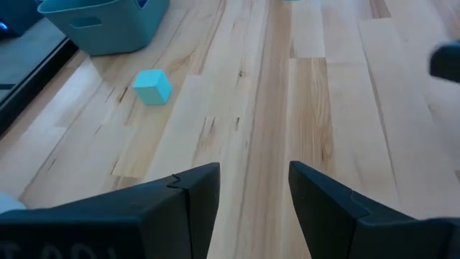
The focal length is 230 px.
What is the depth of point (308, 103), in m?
0.247
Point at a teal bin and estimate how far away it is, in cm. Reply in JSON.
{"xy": [109, 26], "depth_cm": 32.0}
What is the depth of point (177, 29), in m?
0.381
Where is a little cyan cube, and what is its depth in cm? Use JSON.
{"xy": [152, 87], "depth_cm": 26.1}
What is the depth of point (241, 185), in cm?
20.5
